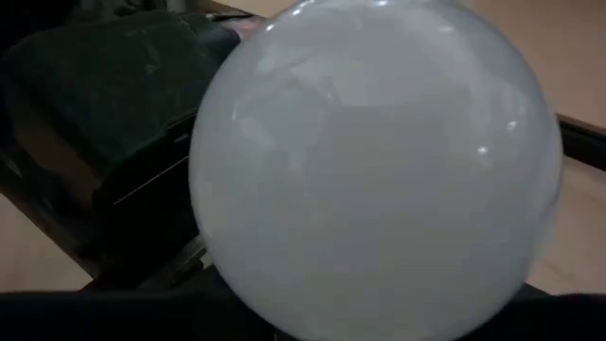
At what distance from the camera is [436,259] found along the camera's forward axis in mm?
48

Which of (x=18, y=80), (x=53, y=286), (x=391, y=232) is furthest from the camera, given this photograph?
(x=53, y=286)

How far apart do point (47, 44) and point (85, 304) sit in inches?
2.60

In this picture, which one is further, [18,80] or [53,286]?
[53,286]

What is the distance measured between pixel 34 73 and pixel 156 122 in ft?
0.087

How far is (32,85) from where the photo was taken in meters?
0.069

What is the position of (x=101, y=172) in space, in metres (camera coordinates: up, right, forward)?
(0.000, -0.047, 0.071)

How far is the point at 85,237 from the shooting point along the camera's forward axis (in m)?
0.091

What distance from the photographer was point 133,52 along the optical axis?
3.19 inches

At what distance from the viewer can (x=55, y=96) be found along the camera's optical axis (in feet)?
0.227

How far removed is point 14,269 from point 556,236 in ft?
1.196

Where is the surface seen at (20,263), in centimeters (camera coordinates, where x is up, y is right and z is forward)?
(-6.1, -19.0, 20.5)

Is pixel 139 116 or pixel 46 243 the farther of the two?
pixel 46 243

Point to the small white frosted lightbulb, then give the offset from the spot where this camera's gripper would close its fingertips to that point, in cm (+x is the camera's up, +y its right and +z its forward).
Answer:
(380, 170), offset (1.9, 0.1, -6.1)

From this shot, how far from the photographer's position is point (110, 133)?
2.83 inches

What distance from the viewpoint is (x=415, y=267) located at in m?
0.048

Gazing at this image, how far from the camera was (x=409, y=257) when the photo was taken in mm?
48
